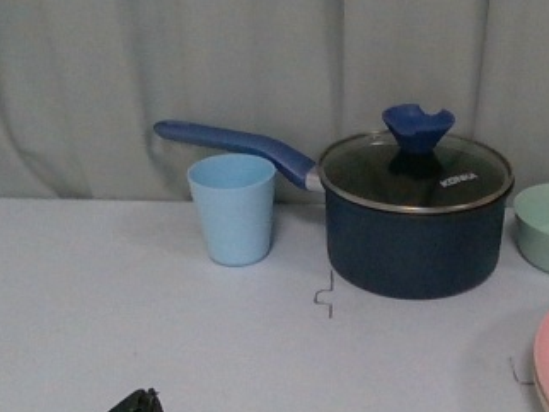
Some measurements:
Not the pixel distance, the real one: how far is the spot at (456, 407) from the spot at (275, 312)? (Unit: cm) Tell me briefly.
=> About 18 cm.
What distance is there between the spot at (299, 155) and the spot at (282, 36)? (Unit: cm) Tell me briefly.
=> About 11 cm, straight-line.
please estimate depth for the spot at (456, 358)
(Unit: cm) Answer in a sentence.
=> The depth is 49 cm.
